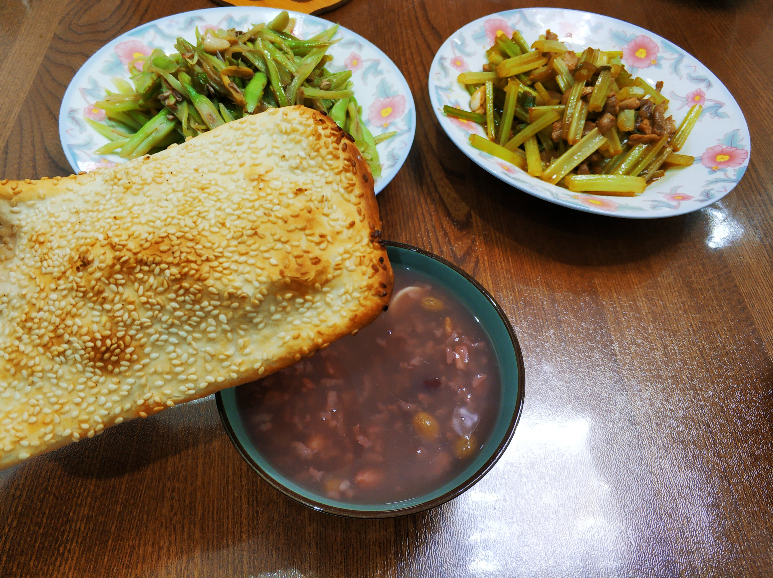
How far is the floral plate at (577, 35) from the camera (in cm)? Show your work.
Endpoints: (433, 61), (747, 164)
Physical size ≈ 23.2 cm
Apparent size = sqrt((747 - 433)^2 + (164 - 61)^2) = 330 px
Focal length ≈ 600 px
Distance = focal length * physical size / apparent size = 600 * 23.2 / 330 = 42.2 cm
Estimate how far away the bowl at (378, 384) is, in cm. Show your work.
Endpoints: (272, 485), (489, 293)
Physical size ≈ 13.2 cm
Apparent size = sqrt((489 - 272)^2 + (485 - 293)^2) = 290 px
Distance = focal length * physical size / apparent size = 600 * 13.2 / 290 = 27.3 cm
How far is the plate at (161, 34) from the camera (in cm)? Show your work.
Endpoints: (65, 91), (416, 115)
Physical size ≈ 22.8 cm
Apparent size = sqrt((416 - 65)^2 + (115 - 91)^2) = 352 px
Distance = focal length * physical size / apparent size = 600 * 22.8 / 352 = 38.9 cm
